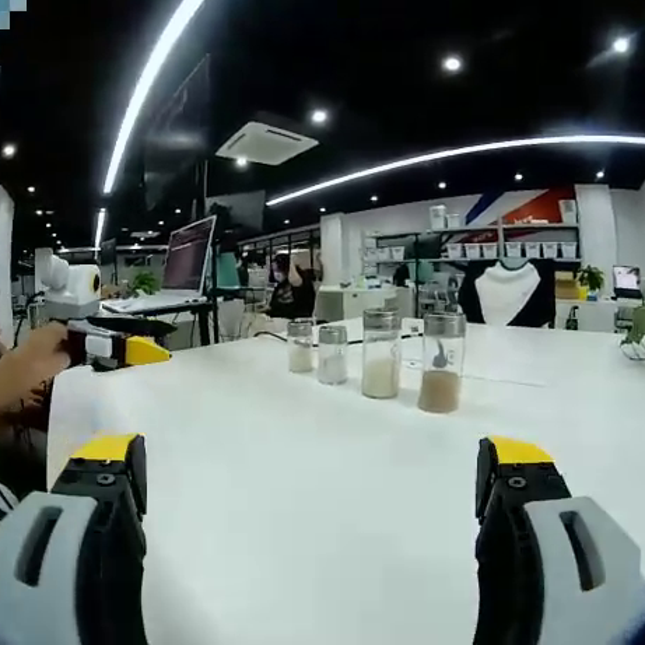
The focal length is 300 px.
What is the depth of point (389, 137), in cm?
337.3
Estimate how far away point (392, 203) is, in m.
5.432
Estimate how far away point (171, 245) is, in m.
1.006
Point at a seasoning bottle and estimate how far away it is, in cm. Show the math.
Position in the image: (381, 364)
Endpoints: (364, 353), (399, 353)
Apparent size = 399 - 364 = 35 px
True size ≈ 4.8 cm
Distance from the camera = focal length * true size / apparent size = 300 * 4.8 / 35 = 41.1 cm
